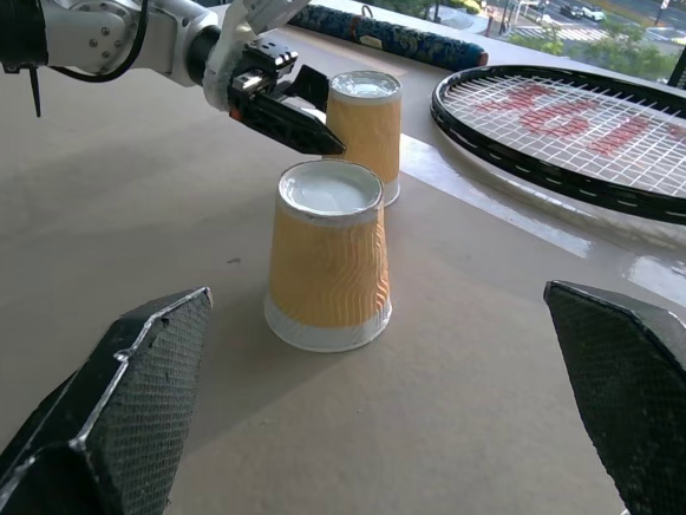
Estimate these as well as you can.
The depth at the spot at pixel (503, 208) is 37.1 centimetres.
The spot at pixel (400, 31) lies at roughly 61.4 centimetres from the camera.
From the camera, the spot at pixel (520, 267) is more distant than the spot at pixel (609, 367) by 23.8 centimetres.
When the spot at pixel (262, 315) and the spot at pixel (657, 455) are compared by camera distance, the farther is the spot at pixel (262, 315).
